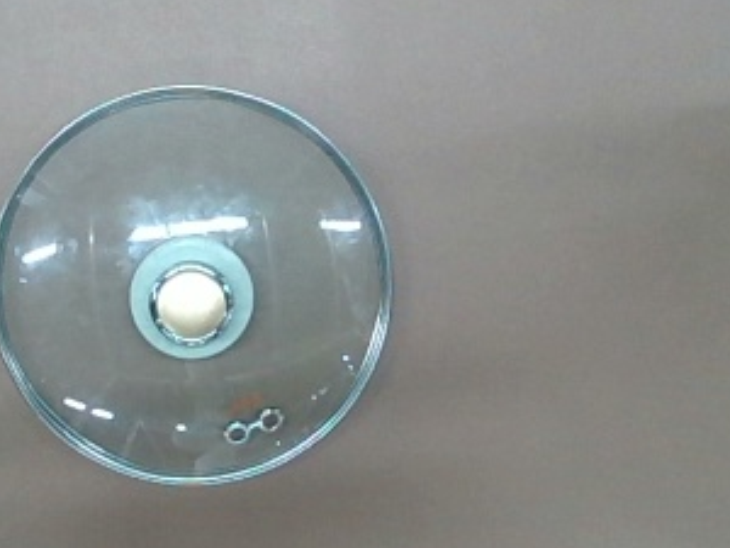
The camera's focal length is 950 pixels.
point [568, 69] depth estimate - 0.582 m
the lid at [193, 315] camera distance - 0.495 m
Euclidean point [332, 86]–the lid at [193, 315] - 0.163 m
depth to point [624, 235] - 0.597 m
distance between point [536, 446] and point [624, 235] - 0.140 m
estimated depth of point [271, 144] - 0.553 m
